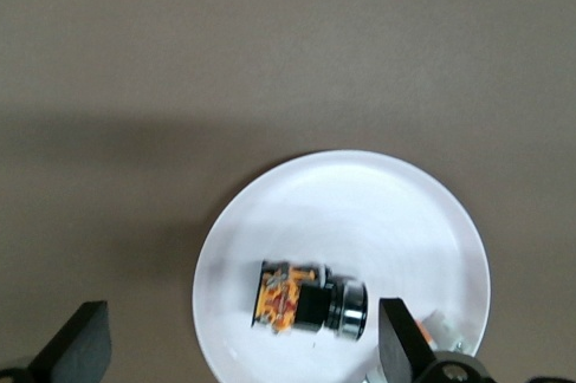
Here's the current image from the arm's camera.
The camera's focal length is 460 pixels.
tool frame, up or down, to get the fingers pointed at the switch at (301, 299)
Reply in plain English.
In the end effector's frame, pointing straight at the switch at (301, 299) requires the gripper to move down.
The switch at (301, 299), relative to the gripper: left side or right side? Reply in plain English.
Right, no doubt.
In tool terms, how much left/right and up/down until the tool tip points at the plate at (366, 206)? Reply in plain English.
Shift it 7.1 cm to the right and 0.3 cm up.
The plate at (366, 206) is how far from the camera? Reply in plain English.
29.2 cm from the camera.
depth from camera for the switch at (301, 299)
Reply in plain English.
Depth: 26.9 cm.
